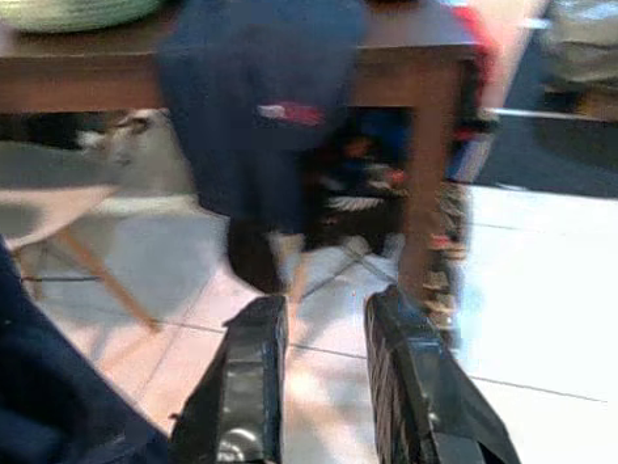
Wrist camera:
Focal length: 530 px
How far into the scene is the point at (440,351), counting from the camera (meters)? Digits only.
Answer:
0.081
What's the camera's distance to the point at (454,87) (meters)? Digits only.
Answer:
0.618
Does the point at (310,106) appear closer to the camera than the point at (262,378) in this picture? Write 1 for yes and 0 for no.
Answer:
0
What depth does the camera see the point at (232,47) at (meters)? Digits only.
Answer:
0.583
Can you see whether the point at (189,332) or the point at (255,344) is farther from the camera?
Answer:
point at (189,332)
